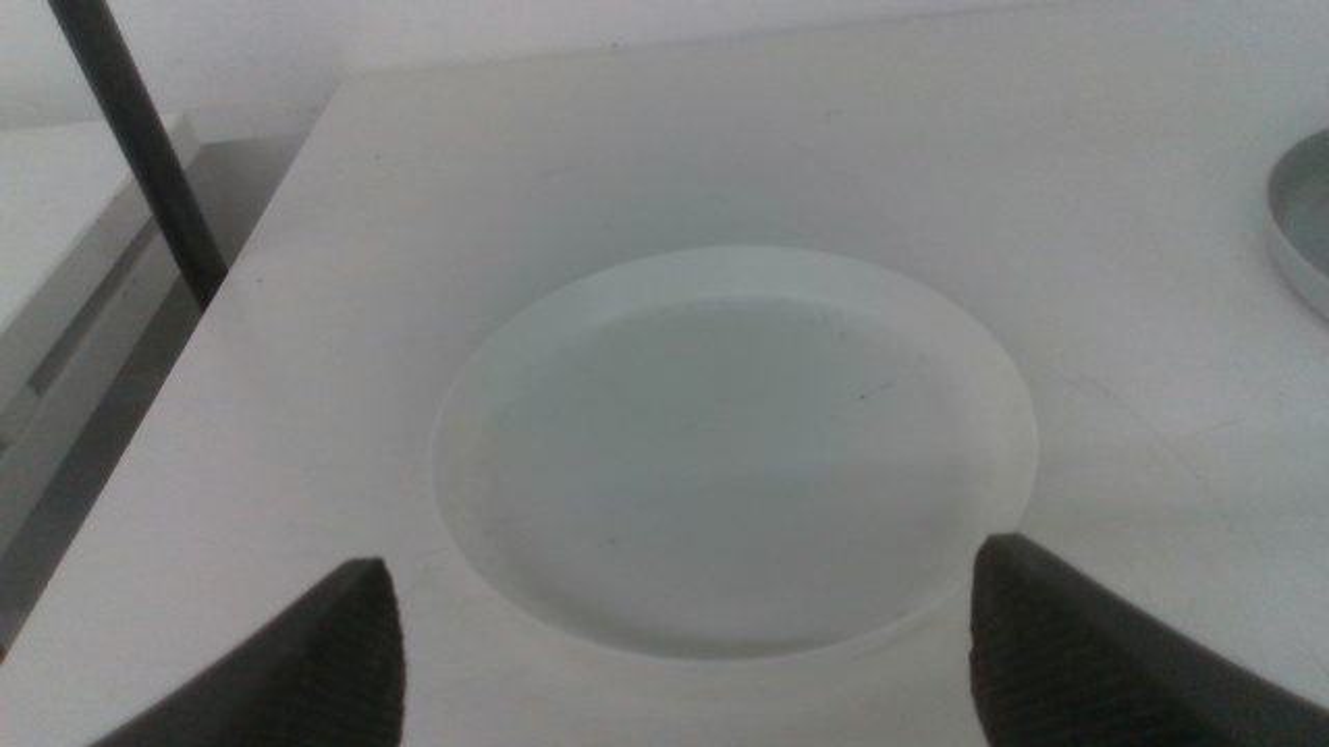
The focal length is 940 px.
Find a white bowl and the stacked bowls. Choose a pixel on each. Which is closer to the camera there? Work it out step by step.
White bowl: pixel (738, 449), depth ≈ 30.6 cm
Stacked bowls: pixel (1305, 206), depth ≈ 38.6 cm
Comparison: 30.6 < 38.6
Closer to the camera: white bowl
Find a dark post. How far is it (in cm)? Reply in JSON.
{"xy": [140, 144], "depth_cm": 38.7}
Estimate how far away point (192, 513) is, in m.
0.309
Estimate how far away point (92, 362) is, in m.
0.468
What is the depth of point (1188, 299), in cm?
34.6
